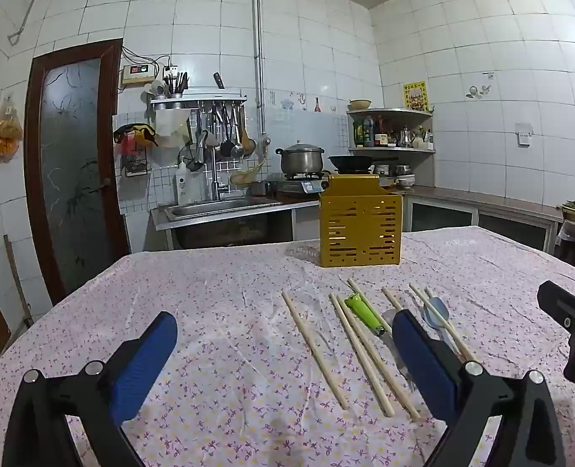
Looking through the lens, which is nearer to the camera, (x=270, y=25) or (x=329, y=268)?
(x=329, y=268)

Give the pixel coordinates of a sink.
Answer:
(216, 208)

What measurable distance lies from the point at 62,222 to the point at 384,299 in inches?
66.80

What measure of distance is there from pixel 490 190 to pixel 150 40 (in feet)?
8.564

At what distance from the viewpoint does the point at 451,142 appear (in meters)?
1.761

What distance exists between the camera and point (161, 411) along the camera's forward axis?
0.550 ft

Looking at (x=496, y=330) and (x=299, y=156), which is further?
(x=299, y=156)

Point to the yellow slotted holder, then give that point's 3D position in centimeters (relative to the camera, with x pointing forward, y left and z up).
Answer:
(360,225), at (46.3, -13.3, 1.5)

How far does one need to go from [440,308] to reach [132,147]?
1563 mm

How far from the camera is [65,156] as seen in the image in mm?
1077

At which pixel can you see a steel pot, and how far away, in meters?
(299, 159), 1.442 meters

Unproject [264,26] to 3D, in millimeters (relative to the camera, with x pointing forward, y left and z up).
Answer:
(1506, 167, 1562)

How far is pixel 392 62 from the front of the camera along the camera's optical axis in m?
2.009

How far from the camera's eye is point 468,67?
1.392m

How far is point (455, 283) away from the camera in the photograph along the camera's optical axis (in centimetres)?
36.2

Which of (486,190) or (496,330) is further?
(486,190)

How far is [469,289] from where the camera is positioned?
33.6 cm

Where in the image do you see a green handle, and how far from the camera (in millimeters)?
(364, 310), 311 millimeters

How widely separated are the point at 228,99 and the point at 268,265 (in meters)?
1.318

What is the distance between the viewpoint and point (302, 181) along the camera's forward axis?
135.1 cm

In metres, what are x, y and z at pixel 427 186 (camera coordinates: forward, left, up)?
(2.037, -1.229, 0.418)
